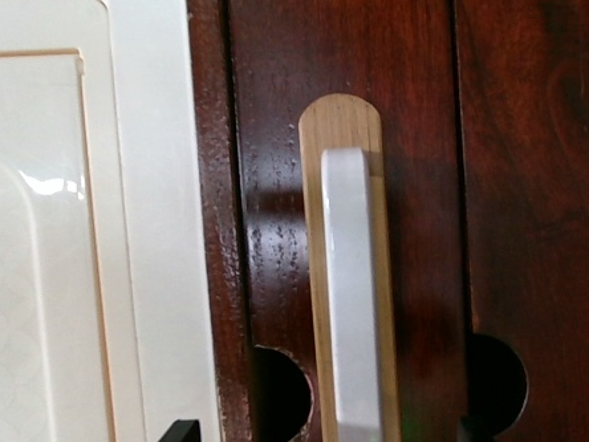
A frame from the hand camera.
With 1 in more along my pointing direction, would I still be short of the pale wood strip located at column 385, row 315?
no
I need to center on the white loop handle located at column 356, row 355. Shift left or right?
Going by the photo, right.
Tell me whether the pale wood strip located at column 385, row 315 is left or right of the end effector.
It's right for the pale wood strip located at column 385, row 315.
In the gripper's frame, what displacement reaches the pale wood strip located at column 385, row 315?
The hand-frame displacement from the fingertips to the pale wood strip located at column 385, row 315 is 0.8 in right, 1.0 in up and 0.6 in forward.
